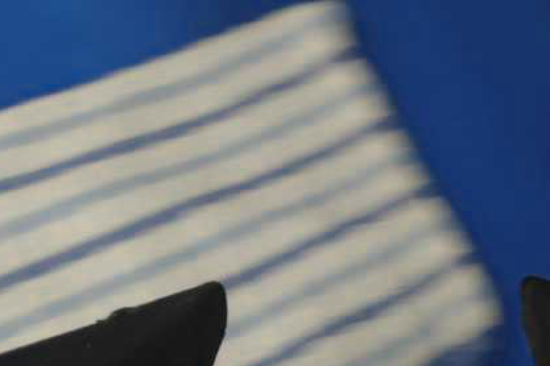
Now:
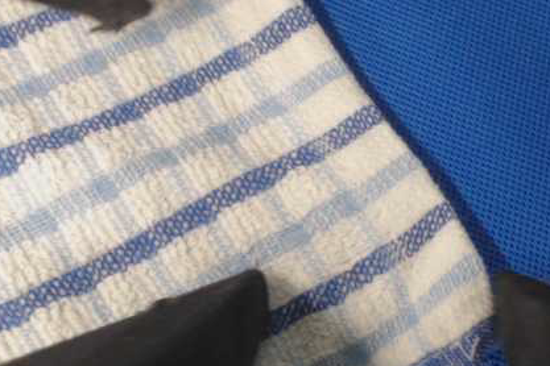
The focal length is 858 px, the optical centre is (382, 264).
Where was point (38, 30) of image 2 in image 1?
[255, 107]
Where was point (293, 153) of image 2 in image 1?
[407, 190]
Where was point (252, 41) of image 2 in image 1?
[383, 121]
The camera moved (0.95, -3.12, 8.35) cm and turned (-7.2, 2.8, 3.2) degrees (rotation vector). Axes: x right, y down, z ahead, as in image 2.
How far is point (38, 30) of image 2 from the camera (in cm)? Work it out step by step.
Same point in image 1: (255, 107)
Lens distortion: small
Corrected for the turn = (255, 107) rotated by (7.2, -2.8, -3.2) degrees = (195, -1)
Shift in x = 195 − 38 = 157 px
Pixels from centre = 195 − 382 = -187 px
Depth = (focal length × move right − pixels from centre × move ahead) / shift = (858 × 0.95 − (-187) × 8.35) / 157 = (815.1 − (-1561.45)) / 157 = 2376.55 / 157 = 15.1 cm
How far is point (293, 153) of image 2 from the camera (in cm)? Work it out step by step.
Same point in image 1: (407, 190)
Lens distortion: small
Corrected for the turn = (407, 190) rotated by (7.2, -2.8, -3.2) degrees = (358, 80)
Shift in y = 80 − 153 = -73 px
Pixels from centre = 80 − 264 = -184 px
Depth = (focal length × move down − pixels from centre × move ahead) / shift = (858 × (-3.12) − (-184) × 8.35) / (-73) = (-2676.96 − (-1536.4)) / (-73) = -1140.56 / (-73) = 15.6 cm
